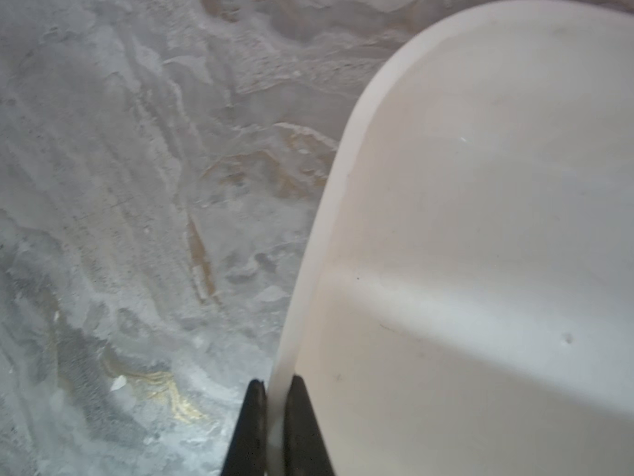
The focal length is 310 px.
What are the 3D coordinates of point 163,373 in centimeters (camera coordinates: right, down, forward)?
(-9.8, 7.9, 18.9)

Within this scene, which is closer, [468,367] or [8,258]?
[468,367]

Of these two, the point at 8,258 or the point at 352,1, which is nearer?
the point at 352,1

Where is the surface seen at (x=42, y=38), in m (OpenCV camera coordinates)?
(-0.197, -0.134, 0.192)

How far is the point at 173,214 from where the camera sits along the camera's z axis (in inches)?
7.30

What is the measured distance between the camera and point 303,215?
0.178m

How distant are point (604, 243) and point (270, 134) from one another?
17.4 centimetres

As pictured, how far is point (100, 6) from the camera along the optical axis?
188 mm

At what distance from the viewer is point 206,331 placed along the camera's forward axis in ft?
0.612

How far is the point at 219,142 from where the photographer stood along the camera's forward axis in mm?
182

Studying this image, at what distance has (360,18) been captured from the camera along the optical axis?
0.174 meters

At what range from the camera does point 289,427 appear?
76 millimetres

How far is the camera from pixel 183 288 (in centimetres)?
18.6

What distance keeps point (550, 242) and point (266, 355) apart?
0.156 metres

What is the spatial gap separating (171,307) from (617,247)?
9.28 inches

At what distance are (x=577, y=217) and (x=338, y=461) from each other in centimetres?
16.1

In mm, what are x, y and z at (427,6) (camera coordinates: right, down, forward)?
(59, -118, 172)

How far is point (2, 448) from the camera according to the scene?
20.1cm

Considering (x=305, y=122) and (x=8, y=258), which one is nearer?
(x=305, y=122)

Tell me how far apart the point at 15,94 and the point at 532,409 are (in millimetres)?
374

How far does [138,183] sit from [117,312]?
8.0 cm
